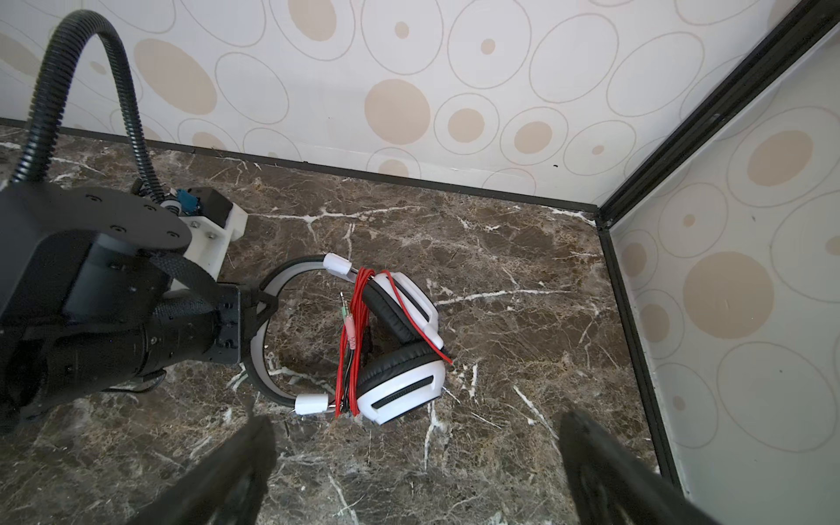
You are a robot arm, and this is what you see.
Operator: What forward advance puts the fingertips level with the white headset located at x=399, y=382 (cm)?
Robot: ~13.2 centimetres
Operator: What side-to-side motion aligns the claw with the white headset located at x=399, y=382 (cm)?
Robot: left by 1.6 centimetres
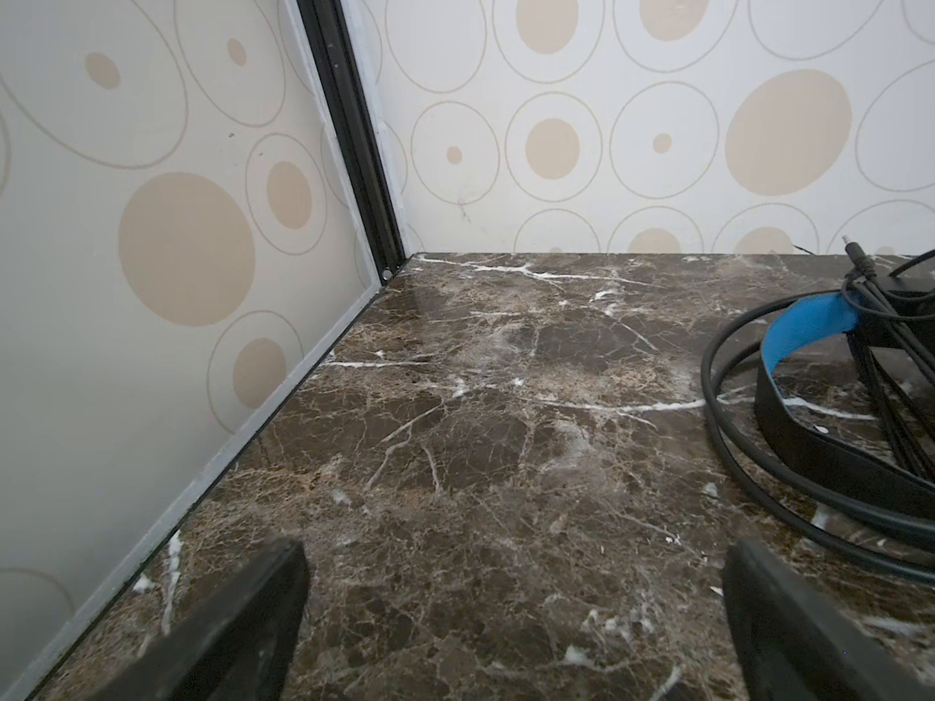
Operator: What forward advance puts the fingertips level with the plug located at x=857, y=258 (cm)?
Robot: ~20.4 centimetres
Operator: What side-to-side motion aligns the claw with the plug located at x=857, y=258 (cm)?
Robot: right by 23.0 centimetres
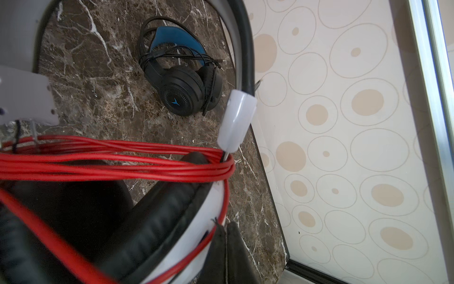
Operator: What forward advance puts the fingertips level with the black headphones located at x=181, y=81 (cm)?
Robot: ~26.1 centimetres
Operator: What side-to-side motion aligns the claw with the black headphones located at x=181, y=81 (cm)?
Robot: left by 8.3 centimetres
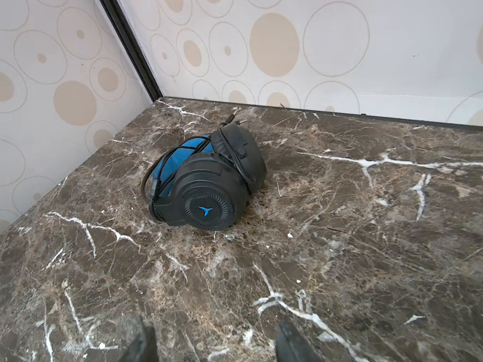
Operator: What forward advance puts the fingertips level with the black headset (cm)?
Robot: ~20.3 centimetres
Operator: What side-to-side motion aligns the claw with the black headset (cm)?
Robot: left by 1.1 centimetres
